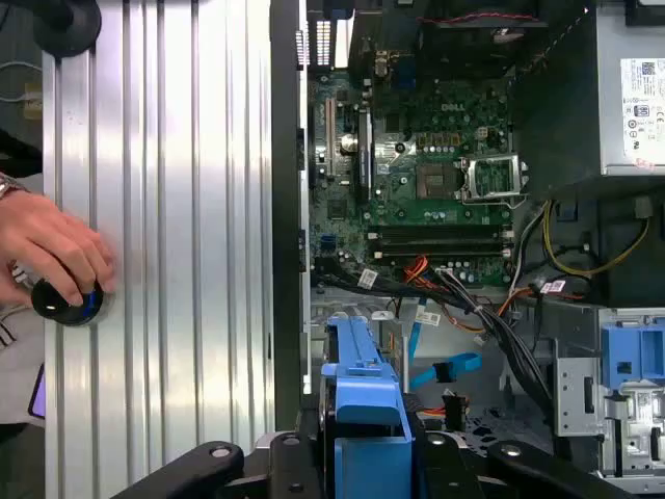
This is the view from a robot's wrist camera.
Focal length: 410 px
Operator: i need the depth for the blue carrier at (363, 399)
[millimeters] Roughly is fine. Digits only.
Robot: 115
Operator: i need the depth for the black knob at (63, 305)
[millimeters] Roughly is fine. Digits only.
Robot: 423
Operator: i need the depth for the slatted desk at (186, 207)
[millimeters] Roughly is fine. Digits only.
Robot: 475
Operator: i need the depth for point (431, 19)
[millimeters] Roughly is fine. Digits only.
Robot: 347
Operator: i need the depth for point (424, 114)
[millimeters] Roughly is fine. Digits only.
Robot: 464
Operator: i need the depth for point (103, 482)
[millimeters] Roughly is fine. Digits only.
Robot: 470
